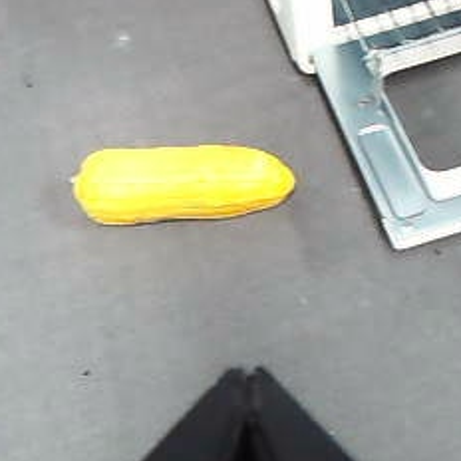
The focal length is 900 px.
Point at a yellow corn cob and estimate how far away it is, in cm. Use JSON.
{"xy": [126, 185], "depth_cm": 54.8}
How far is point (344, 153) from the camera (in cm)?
58.6
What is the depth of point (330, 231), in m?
0.555
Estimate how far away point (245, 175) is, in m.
0.547
